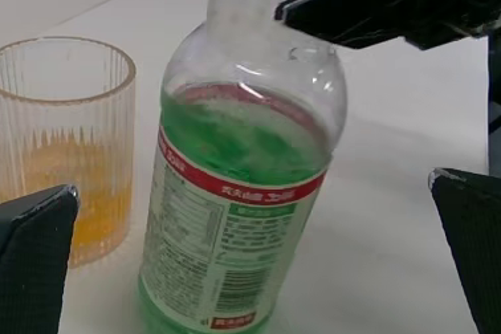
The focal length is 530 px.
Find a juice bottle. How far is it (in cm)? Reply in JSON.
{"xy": [255, 101], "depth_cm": 16.8}
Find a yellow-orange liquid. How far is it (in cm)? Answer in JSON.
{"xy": [96, 167], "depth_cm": 24.5}
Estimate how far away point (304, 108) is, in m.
0.170
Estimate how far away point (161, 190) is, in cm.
20.0
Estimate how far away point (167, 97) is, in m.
0.183
